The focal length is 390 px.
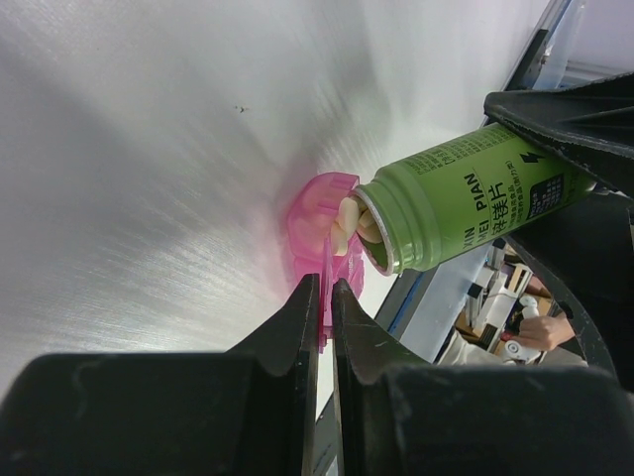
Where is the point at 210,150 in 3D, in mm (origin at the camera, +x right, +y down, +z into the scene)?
(-36, -29, 125)

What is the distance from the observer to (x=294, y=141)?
0.159 m

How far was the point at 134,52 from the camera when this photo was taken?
0.093m

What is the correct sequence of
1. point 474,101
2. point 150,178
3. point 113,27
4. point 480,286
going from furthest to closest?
point 480,286 > point 474,101 > point 150,178 > point 113,27

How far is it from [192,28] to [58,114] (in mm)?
41

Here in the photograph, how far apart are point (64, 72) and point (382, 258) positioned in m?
0.123

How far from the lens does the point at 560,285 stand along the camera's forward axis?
0.171 m

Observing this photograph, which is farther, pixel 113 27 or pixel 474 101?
pixel 474 101

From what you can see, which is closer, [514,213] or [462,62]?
[514,213]

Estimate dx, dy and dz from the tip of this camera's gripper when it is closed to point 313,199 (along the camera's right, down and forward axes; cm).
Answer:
(-0.5, -3.6, 1.7)

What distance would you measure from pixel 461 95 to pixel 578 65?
21.88 inches

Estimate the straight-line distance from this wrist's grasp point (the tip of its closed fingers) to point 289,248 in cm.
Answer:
4.4

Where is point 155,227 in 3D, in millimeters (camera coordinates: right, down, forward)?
(-52, -3, 119)

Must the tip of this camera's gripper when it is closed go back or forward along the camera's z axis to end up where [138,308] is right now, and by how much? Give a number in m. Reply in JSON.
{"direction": "back", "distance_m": 0.022}

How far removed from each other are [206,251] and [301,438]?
93mm

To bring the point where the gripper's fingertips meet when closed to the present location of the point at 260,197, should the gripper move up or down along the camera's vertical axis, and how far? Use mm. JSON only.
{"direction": "up", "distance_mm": 35}

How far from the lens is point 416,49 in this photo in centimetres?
21.3

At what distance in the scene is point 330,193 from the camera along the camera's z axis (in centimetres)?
16.4

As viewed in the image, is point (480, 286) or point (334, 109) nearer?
point (334, 109)

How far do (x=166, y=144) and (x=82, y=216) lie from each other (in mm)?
30

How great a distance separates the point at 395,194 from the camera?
0.151 m

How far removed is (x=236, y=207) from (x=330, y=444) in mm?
317

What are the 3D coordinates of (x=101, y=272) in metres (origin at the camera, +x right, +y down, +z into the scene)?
(-0.063, 0.010, 0.110)

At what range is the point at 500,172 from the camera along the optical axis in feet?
0.497

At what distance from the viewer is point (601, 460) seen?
0.093 ft

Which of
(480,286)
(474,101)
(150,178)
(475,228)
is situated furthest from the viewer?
(480,286)

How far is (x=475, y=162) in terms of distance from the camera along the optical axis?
0.501 ft
